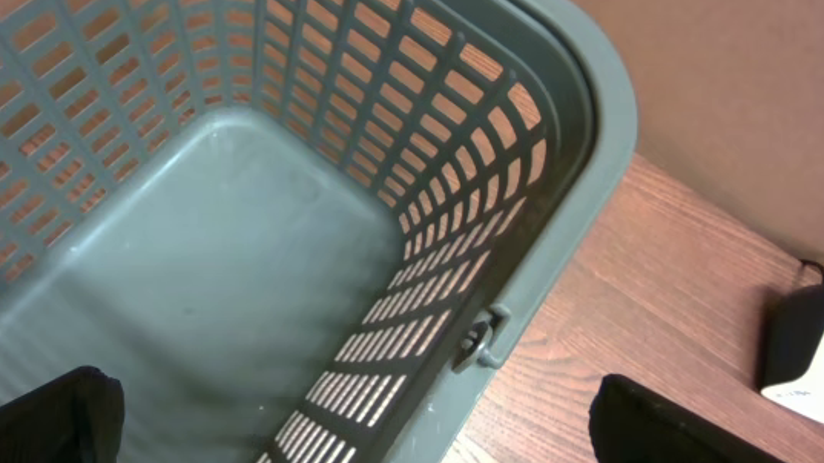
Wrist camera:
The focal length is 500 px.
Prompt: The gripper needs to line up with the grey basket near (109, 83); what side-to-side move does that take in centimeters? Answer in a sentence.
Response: My estimate is 17 centimeters left.

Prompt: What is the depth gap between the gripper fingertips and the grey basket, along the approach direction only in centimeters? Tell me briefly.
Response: Still 28 centimeters.

